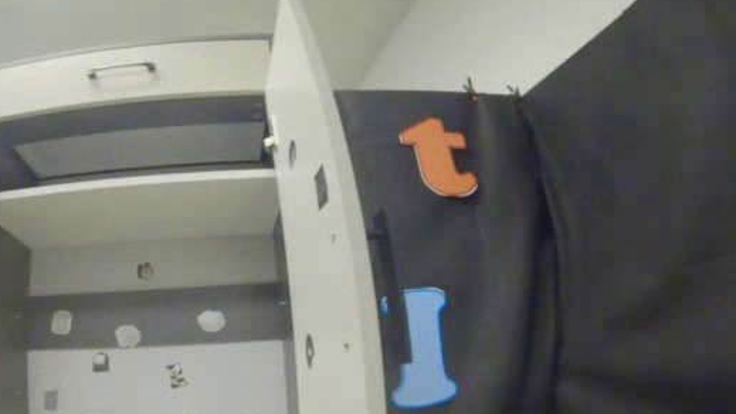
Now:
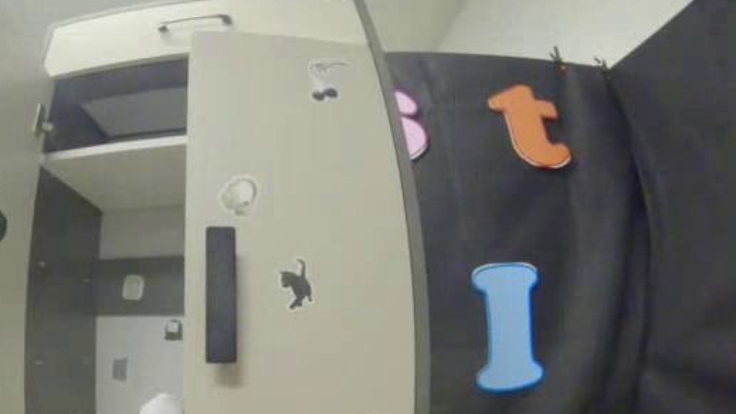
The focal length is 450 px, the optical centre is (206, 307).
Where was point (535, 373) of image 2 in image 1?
[449, 389]
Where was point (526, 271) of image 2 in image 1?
[435, 295]
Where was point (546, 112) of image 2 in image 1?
[455, 143]
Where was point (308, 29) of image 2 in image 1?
[227, 76]
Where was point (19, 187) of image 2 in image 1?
out of view
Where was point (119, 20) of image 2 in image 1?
[53, 67]
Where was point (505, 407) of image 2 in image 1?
out of view
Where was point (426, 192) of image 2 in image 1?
hidden
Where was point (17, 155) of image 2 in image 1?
out of view
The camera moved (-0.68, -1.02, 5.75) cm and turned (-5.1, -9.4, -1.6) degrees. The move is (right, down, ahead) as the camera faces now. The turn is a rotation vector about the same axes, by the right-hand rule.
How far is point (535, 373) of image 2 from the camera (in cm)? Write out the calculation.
In image 1: (449, 389)
Lens distortion: too large to triangulate
Estimated depth ≈ 83.2 cm
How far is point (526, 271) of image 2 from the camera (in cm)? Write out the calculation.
In image 1: (435, 295)
Lens distortion: too large to triangulate
Estimated depth ≈ 85.9 cm
